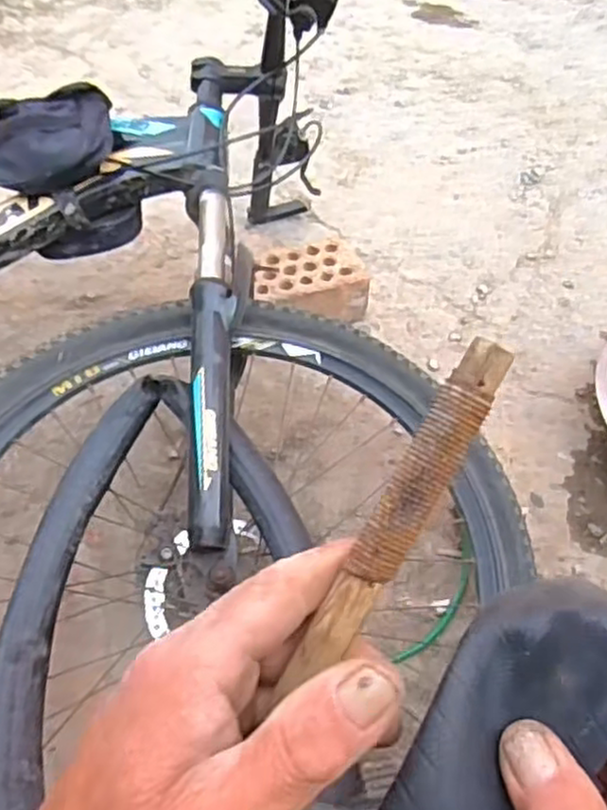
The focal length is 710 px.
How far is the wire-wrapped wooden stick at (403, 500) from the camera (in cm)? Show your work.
Opposite edges: (485, 338), (274, 707)
Real span ≈ 13.8 cm
Span in pixels = √((485 - 274)² + (707 - 338)²) = 425 px
Depth = focal length × real span / span in pixels = 710 × 13.8 / 425 = 23.1 cm
